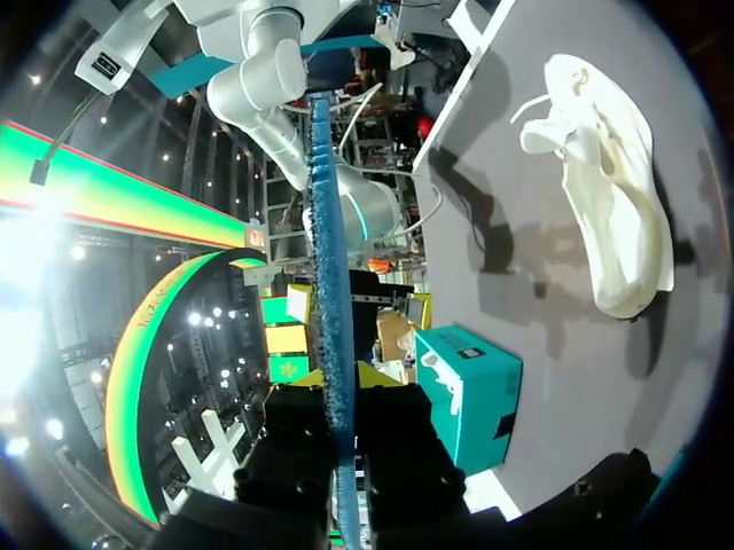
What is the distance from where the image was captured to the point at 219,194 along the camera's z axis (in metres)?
5.760

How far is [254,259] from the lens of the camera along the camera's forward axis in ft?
21.205

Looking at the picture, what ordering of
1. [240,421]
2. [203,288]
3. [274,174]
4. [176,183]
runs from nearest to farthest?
[274,174], [176,183], [203,288], [240,421]

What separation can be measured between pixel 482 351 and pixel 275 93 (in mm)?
658

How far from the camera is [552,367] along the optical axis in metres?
0.282

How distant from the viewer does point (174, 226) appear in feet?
12.683

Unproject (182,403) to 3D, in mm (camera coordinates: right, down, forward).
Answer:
(-3890, 2935, 3773)

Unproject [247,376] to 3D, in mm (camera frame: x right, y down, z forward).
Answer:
(-3341, 3154, 6359)

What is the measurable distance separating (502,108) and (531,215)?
211 mm

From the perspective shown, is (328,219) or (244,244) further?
(244,244)

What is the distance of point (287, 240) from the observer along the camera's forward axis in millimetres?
2292

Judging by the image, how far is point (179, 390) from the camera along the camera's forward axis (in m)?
3.803

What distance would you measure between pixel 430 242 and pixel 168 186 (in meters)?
5.738

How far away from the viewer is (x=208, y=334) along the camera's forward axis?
16.696 feet

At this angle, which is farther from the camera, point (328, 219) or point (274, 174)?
point (274, 174)

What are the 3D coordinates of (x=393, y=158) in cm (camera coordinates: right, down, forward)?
(40.3, -125.5, 244.2)

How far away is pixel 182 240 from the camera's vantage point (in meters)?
4.184

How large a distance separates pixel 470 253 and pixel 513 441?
0.484 metres

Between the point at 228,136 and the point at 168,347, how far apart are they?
6043 millimetres

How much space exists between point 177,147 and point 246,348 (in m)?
6.019

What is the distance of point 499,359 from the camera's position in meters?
0.405

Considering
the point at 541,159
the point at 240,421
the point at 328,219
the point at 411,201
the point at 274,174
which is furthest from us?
the point at 240,421

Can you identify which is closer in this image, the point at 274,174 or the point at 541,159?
the point at 541,159
